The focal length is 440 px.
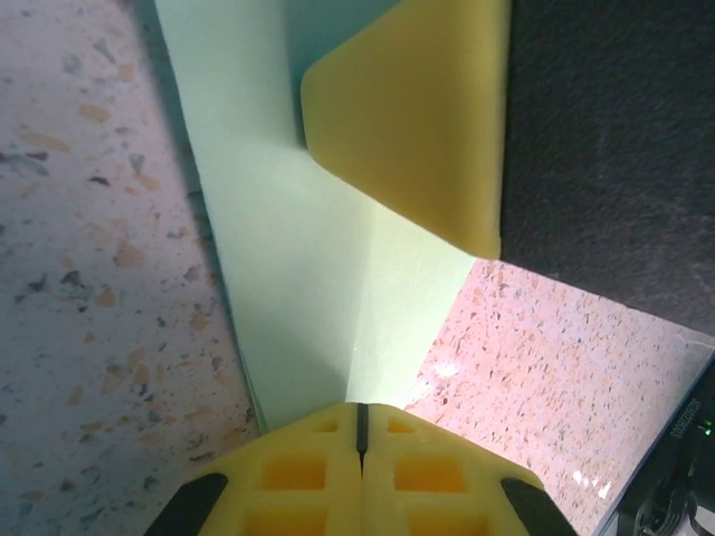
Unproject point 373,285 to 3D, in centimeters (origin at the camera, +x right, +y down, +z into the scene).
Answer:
(0.4, 0.4, 9.6)

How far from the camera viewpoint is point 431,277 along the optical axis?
10.9 cm

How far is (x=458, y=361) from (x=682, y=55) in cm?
9.5

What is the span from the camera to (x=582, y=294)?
168mm

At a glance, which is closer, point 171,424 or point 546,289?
point 171,424

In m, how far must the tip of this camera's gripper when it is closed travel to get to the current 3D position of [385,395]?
0.016

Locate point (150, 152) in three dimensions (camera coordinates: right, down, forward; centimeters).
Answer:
(-3.0, -1.7, 6.3)

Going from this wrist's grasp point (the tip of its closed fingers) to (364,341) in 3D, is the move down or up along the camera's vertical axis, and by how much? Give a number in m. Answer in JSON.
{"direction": "up", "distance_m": 0.018}

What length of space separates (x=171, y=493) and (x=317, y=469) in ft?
0.092

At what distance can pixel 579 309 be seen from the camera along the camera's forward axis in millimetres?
170

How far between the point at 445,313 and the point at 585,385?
0.382 feet

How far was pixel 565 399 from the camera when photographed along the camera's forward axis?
7.08 inches

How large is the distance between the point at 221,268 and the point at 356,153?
0.097ft

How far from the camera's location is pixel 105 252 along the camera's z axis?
0.062 m

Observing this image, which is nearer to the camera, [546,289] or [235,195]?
[235,195]

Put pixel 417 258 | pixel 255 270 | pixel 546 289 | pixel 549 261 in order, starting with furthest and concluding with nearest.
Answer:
pixel 546 289 > pixel 417 258 > pixel 255 270 > pixel 549 261

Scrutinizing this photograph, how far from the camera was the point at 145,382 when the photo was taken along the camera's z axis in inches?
2.72

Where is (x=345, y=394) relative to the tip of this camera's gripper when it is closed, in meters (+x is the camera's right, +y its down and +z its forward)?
(-0.004, -0.005, 0.005)

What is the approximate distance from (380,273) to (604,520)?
264 millimetres

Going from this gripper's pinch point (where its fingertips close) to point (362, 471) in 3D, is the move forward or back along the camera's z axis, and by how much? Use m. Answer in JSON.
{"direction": "back", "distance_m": 0.030}

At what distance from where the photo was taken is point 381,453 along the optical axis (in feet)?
0.224

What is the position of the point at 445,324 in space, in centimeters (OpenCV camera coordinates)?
(2.3, 1.5, 11.6)

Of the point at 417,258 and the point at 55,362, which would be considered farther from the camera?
the point at 417,258

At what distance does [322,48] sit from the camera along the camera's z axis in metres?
0.077

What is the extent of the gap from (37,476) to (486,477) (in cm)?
6.5

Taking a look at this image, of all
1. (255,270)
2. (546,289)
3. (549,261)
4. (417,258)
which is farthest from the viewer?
(546,289)

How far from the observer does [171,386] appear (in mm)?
72
